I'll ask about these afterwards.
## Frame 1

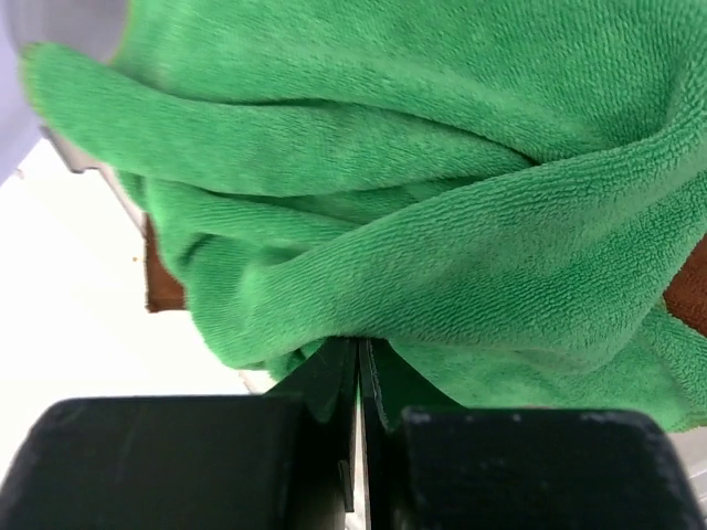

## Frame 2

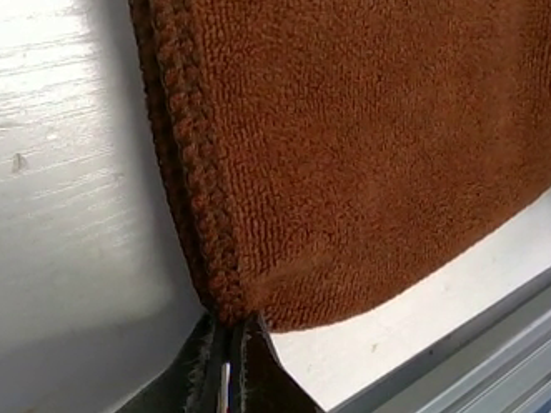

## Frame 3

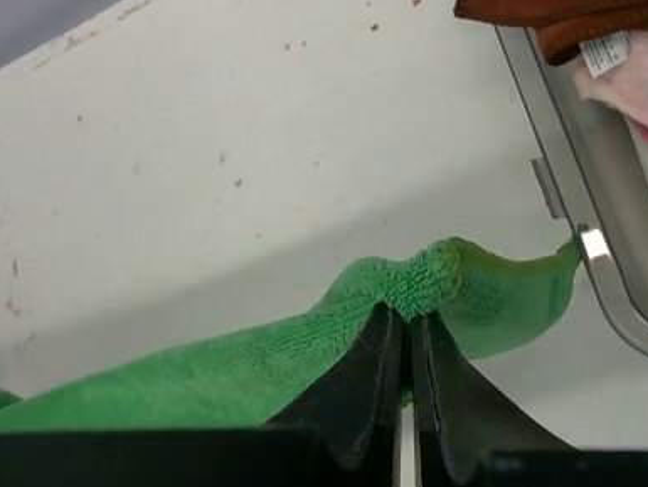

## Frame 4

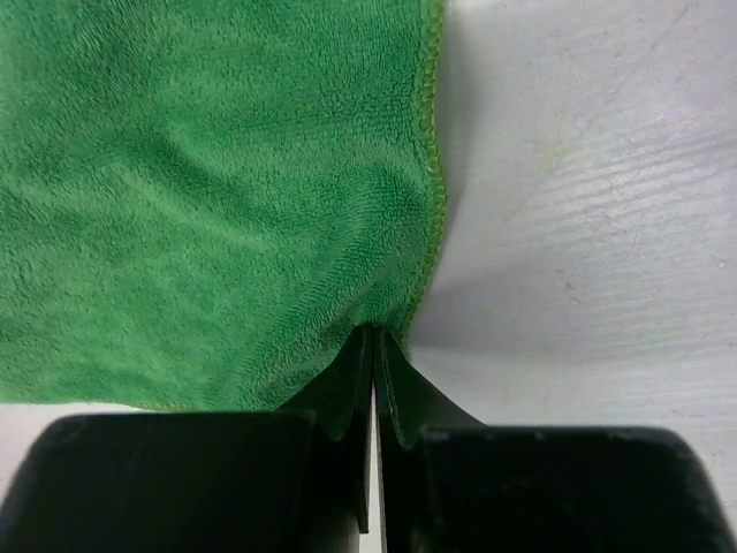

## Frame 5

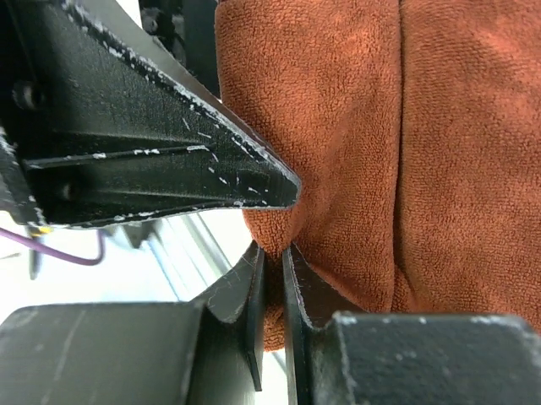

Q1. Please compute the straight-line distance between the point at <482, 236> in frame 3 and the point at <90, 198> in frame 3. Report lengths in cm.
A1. Approximately 36.0 centimeters.

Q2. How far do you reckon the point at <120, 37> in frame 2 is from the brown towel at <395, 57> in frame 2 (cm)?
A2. Approximately 6.2 centimeters.

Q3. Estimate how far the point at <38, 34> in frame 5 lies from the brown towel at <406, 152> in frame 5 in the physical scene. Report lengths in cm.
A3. Approximately 12.3 centimeters.

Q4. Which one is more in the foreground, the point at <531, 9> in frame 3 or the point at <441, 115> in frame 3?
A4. The point at <531, 9> in frame 3.

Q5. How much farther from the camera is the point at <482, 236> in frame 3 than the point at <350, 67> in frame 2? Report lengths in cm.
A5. 30.3 centimeters.

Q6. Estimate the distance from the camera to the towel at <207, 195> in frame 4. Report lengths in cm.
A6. Approximately 13.6 centimeters.

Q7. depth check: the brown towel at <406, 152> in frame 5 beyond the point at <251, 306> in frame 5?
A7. Yes.

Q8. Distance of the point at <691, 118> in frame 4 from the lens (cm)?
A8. Approximately 10.5 centimeters.

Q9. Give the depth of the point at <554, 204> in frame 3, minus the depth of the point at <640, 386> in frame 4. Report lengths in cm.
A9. 18.2 centimeters.

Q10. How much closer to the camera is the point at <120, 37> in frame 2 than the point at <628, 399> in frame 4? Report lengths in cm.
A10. 3.3 centimeters.

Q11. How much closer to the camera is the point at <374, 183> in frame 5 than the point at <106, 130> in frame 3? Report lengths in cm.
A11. 48.1 centimeters.

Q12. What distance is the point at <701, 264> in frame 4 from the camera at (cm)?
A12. Approximately 11.9 centimeters.

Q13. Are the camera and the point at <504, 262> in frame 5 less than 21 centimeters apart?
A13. Yes.

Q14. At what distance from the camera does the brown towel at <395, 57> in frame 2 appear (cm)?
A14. Approximately 14.3 centimeters.

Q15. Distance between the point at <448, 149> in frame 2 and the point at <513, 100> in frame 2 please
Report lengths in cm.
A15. Approximately 2.6 centimeters.

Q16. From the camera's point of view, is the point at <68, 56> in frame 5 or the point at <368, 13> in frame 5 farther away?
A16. The point at <368, 13> in frame 5.

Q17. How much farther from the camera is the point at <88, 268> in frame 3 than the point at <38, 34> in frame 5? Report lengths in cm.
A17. 53.1 centimeters.

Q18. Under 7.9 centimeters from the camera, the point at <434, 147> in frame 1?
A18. No.

